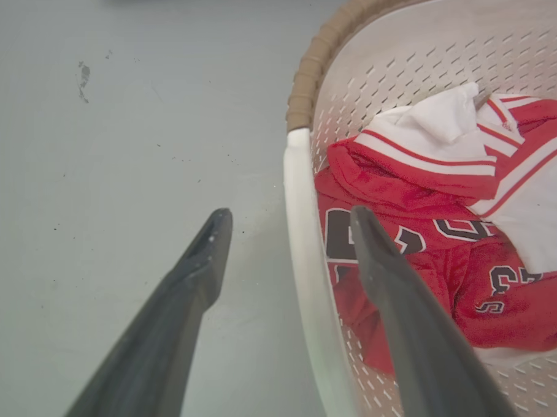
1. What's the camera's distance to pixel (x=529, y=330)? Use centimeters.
roughly 21.0 centimeters
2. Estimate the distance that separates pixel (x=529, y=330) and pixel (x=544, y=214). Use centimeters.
roughly 8.9 centimeters
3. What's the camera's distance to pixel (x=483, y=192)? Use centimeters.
roughly 22.6 centimeters
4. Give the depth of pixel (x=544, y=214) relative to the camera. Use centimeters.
roughly 21.5 centimeters
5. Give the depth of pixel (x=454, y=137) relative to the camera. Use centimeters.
roughly 23.1 centimeters
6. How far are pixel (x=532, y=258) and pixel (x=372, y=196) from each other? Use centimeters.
roughly 12.7 centimeters
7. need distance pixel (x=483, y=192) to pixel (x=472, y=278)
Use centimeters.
roughly 7.0 centimeters
